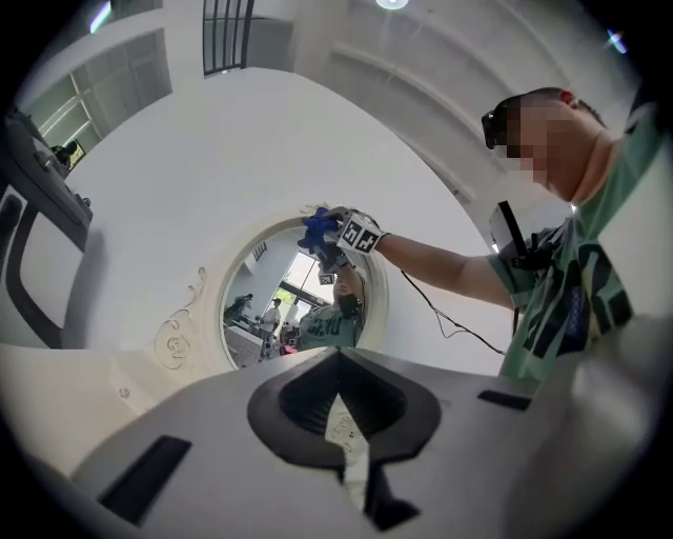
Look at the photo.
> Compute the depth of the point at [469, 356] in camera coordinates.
620 mm
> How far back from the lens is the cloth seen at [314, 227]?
468 mm
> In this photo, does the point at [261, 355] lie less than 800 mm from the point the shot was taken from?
yes
